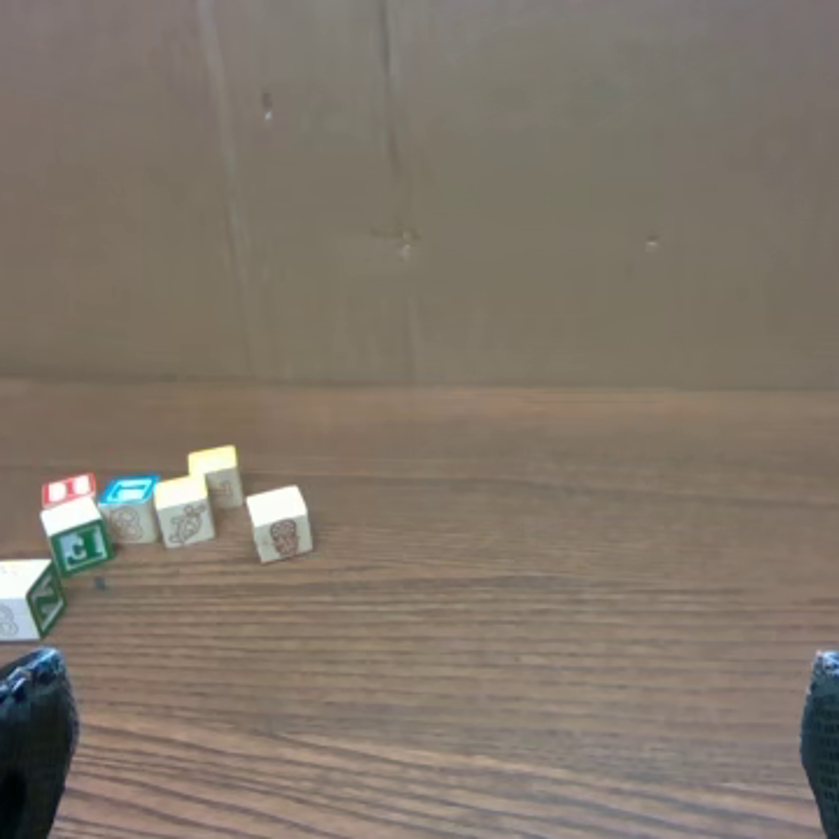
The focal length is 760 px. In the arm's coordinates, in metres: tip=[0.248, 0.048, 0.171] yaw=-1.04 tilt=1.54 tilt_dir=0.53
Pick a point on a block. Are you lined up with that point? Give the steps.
Block: at (17, 602)
Where the gripper would land, going straight down: below the picture
Error right in the picture ≈ -0.223 m
Error up in the picture ≈ 0.227 m
Picture right, in the arm's axes = (cos(yaw), sin(yaw)) = (cos(-1.04), sin(-1.04)) = (0.506, -0.862)
Picture up, in the arm's axes = (-sin(yaw), cos(yaw)) = (0.862, 0.506)
Move = error right * picture right + error up * picture up = -0.223 * (0.506, -0.862) + 0.227 * (0.862, 0.506) = (0.083, 0.307) m
New position = tip + move = (0.248, 0.048) + (0.083, 0.307) = (0.331, 0.355) m
Distance to move = sqrt(0.083^2 + 0.307^2) = 0.318 m
Lined up (within 0.02 m)? 0.318 >= 0.02, so no
